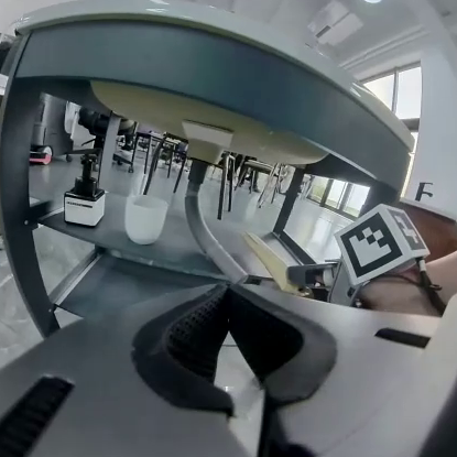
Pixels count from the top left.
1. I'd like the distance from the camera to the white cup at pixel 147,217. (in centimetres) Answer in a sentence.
The white cup at pixel 147,217 sits 28.4 centimetres from the camera.
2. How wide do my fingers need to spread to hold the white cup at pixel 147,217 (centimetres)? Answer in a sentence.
The white cup at pixel 147,217 has a width of 7.5 centimetres.
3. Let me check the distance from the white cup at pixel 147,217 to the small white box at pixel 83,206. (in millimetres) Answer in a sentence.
In the real scene, the white cup at pixel 147,217 and the small white box at pixel 83,206 are separated by 135 millimetres, point to point.
